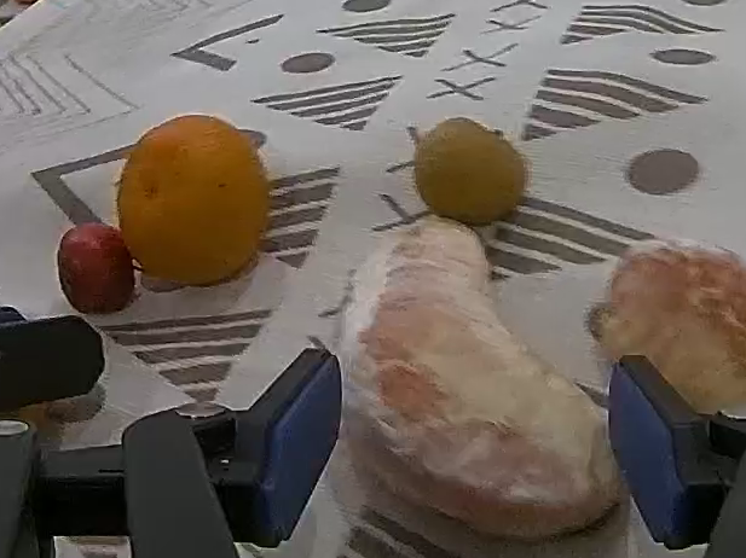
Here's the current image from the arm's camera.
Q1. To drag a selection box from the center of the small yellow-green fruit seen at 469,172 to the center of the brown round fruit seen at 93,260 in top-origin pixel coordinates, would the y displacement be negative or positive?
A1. Positive

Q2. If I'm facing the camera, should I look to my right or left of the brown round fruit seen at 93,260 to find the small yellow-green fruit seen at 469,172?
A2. Left

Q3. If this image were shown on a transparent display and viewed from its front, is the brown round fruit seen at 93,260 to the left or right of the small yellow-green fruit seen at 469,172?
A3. Left

